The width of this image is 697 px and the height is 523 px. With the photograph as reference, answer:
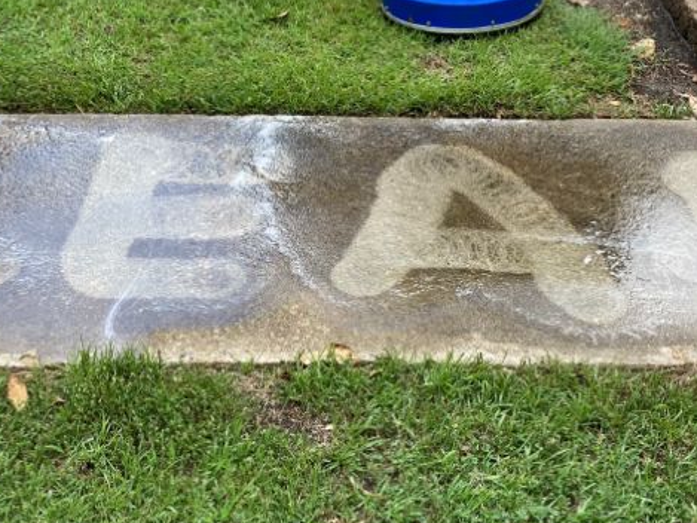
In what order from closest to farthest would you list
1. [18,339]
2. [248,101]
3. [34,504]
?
[34,504]
[18,339]
[248,101]

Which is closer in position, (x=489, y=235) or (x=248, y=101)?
(x=489, y=235)

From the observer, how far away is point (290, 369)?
2.42 meters

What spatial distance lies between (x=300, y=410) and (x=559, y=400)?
56 cm

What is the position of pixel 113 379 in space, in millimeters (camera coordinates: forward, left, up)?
(2344, 521, -262)

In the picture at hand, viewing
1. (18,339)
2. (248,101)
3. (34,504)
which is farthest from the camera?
(248,101)

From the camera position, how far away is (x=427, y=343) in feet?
8.14

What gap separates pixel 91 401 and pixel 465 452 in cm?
81

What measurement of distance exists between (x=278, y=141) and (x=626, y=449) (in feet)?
4.92

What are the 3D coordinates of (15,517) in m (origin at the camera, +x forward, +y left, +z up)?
(2.05, 0.65, -0.50)

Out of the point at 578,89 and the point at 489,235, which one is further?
the point at 578,89

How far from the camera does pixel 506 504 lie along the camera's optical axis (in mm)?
2110

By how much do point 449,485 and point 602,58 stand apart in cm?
203

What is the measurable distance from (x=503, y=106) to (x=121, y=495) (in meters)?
1.91

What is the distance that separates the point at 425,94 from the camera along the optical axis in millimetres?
3445

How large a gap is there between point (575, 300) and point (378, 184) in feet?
2.31

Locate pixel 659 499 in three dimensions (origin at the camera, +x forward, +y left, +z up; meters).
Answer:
(2.13, -0.61, -0.47)

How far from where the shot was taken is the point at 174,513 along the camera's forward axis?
2067 millimetres

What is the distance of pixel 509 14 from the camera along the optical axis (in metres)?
3.82

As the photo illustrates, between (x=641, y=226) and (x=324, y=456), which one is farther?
(x=641, y=226)

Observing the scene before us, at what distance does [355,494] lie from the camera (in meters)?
2.13

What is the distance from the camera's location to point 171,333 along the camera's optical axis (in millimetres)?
2516

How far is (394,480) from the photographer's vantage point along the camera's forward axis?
2168mm
